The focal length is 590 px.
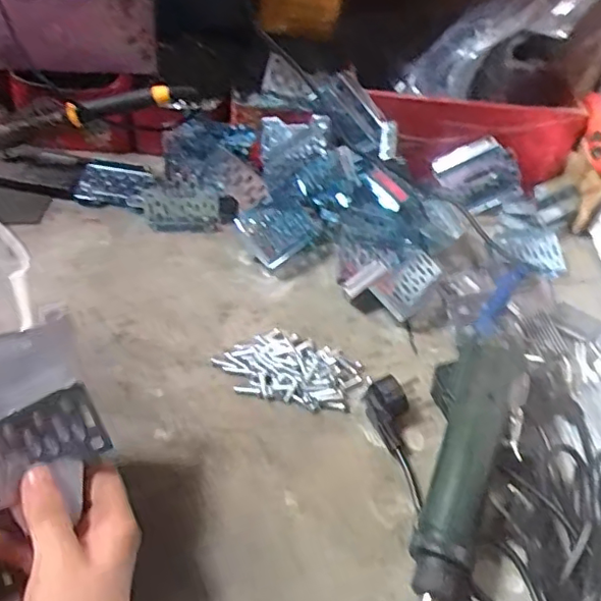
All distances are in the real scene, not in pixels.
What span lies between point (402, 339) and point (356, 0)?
53.1cm

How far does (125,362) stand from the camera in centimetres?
50.7

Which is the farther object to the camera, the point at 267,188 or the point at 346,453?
the point at 267,188

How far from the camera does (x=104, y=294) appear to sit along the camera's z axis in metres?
0.552

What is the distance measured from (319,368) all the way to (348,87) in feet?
0.995

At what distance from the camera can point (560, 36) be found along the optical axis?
0.586 meters

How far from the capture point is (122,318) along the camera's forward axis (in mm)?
534

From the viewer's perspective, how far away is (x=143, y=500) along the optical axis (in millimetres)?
427

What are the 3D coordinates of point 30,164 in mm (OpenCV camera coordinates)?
(-296, -149, 646)

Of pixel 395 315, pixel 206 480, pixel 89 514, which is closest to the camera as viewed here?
pixel 89 514

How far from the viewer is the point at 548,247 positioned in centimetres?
63.1

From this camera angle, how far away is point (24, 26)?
59.7cm

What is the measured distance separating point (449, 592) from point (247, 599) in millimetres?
131

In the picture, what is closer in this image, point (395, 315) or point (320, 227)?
point (395, 315)

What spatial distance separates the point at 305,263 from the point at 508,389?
24.6 cm

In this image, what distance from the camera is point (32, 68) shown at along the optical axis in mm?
635

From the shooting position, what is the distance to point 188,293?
0.558 metres

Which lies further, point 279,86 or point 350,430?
point 279,86

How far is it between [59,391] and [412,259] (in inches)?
14.42

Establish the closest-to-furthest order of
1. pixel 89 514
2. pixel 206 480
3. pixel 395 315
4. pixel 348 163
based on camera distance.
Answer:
1. pixel 89 514
2. pixel 206 480
3. pixel 395 315
4. pixel 348 163

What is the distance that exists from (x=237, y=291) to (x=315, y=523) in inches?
9.11

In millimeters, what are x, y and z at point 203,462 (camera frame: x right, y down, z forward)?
(-74, 124, 450)

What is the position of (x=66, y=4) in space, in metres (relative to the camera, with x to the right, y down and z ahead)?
(-0.233, -0.295, 0.588)
